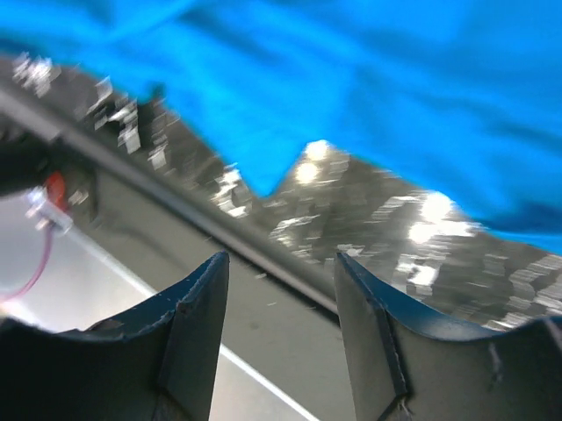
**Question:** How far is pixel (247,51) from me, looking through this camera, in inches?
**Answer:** Approx. 8.3 in.

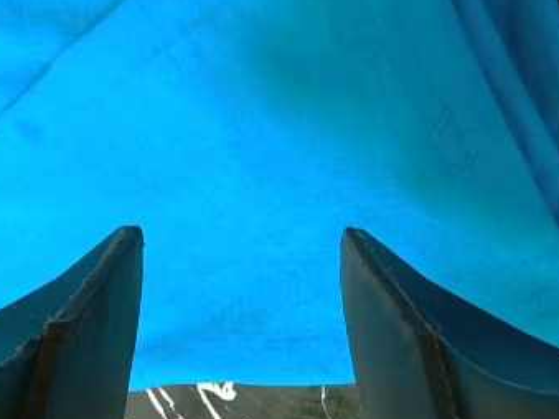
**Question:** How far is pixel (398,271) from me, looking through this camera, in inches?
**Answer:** Approx. 4.6 in.

